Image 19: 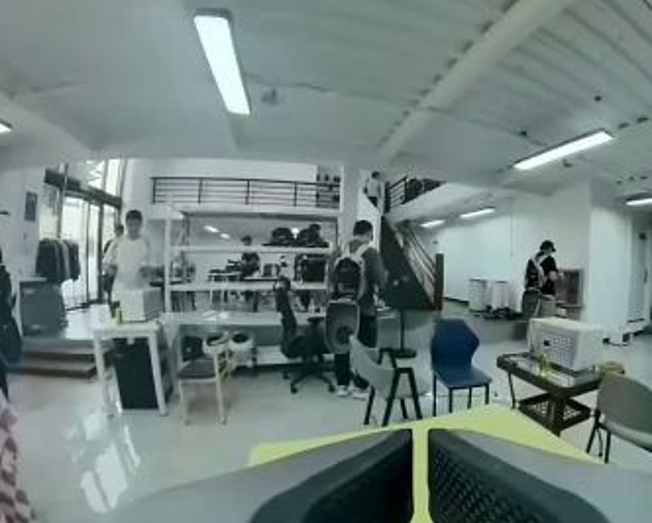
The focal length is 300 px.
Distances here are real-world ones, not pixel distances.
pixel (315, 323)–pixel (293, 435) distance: 1.84 metres
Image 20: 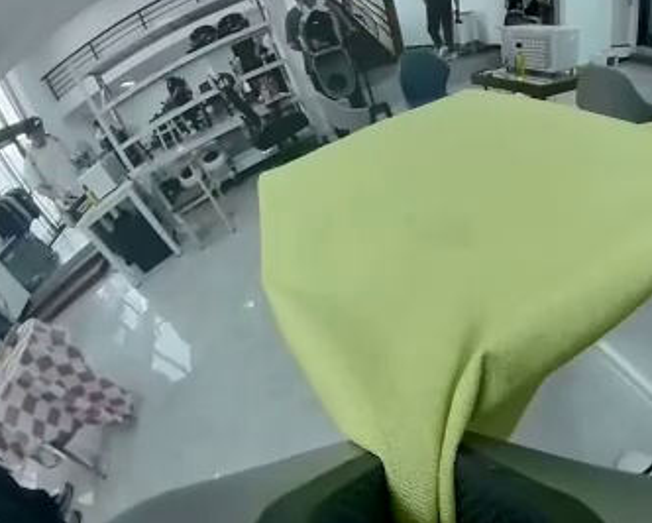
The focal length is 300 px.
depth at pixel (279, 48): 3.93 metres
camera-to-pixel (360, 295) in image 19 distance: 3.22 metres
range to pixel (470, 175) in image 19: 5.42 metres
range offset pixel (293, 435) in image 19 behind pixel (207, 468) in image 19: 0.47 metres
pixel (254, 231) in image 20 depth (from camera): 3.21 metres
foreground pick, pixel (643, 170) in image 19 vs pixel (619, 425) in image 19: Pixel (619, 425) in image 19
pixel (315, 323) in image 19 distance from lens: 4.33 metres
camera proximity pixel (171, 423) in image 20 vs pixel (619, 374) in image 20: Pixel (619, 374) in image 20
